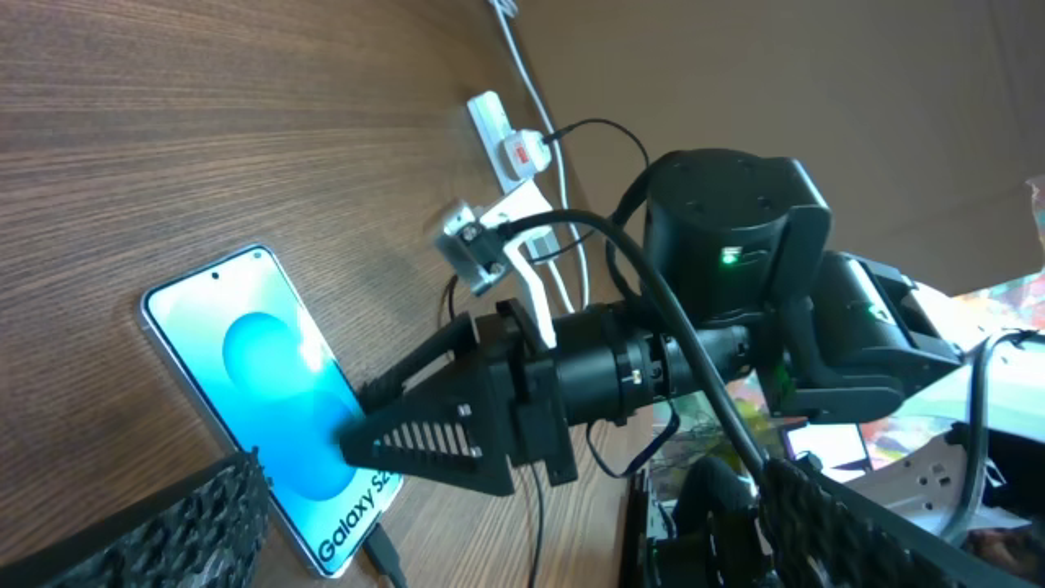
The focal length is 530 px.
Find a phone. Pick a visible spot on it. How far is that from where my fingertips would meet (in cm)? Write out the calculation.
Where the fingertips would meet: pixel (518, 483), depth ≈ 9.5 cm
Phone: pixel (231, 327), depth ≈ 22.6 cm
Ahead = object depth - fingertip depth = 22.6 - 9.5 = 13.1 cm
Right of the fingertips ≈ -12.5 cm
Down from the fingertips ≈ -2.0 cm
Distance = sqrt(ahead^2 + right^2 + down^2) = sqrt(13.1^2 + (-12.5)^2 + (-2.0)^2) = 18.2 cm
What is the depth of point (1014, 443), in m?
0.360
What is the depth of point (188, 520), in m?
0.074
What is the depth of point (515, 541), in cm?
38.9
